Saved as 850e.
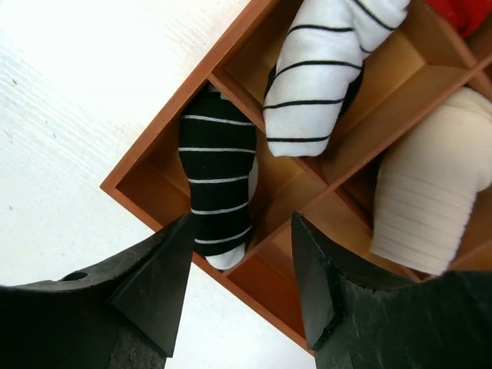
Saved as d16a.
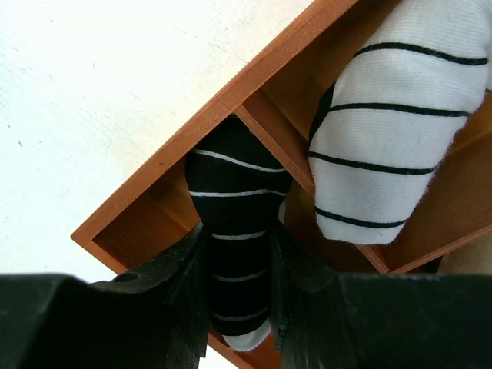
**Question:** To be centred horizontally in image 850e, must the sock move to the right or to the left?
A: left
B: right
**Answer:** A

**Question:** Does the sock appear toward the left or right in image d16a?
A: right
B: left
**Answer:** A

